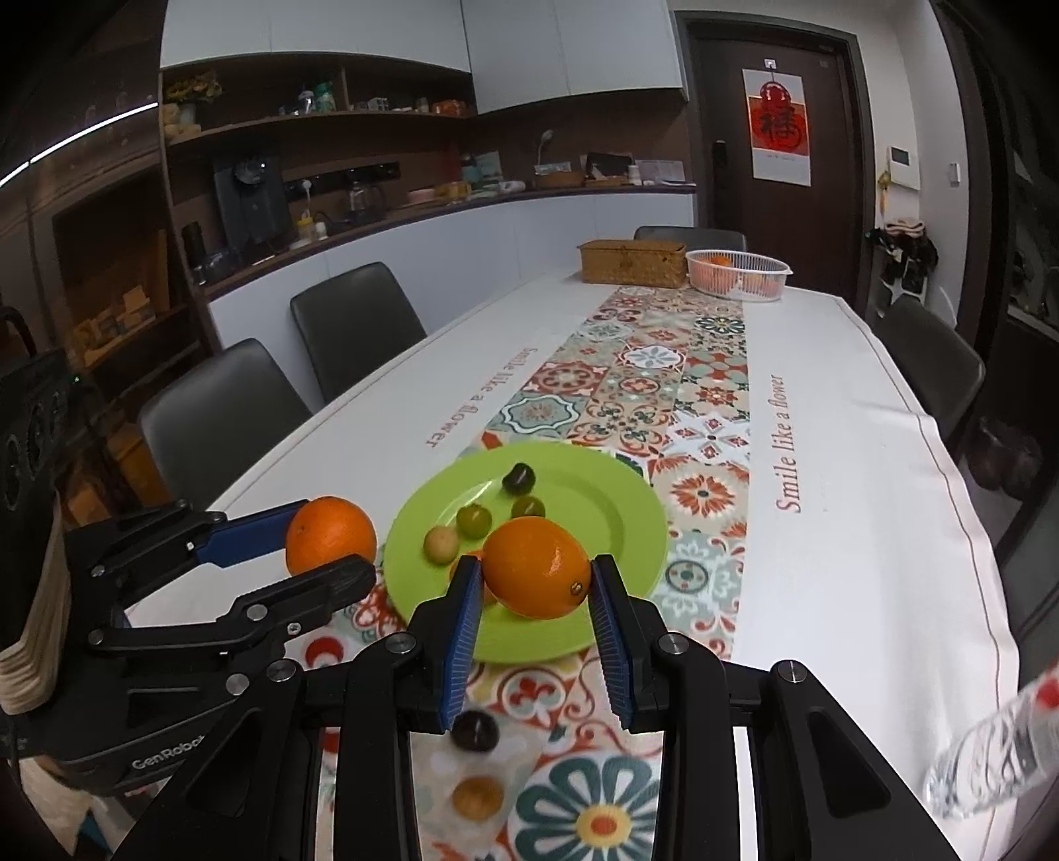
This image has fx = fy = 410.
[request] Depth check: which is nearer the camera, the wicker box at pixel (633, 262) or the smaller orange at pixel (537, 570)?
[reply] the smaller orange
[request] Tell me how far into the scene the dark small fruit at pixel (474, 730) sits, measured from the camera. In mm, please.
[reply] approximately 187 mm
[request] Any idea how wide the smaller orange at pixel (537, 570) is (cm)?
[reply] approximately 3.3 cm
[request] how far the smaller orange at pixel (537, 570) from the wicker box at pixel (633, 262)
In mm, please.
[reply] approximately 954 mm
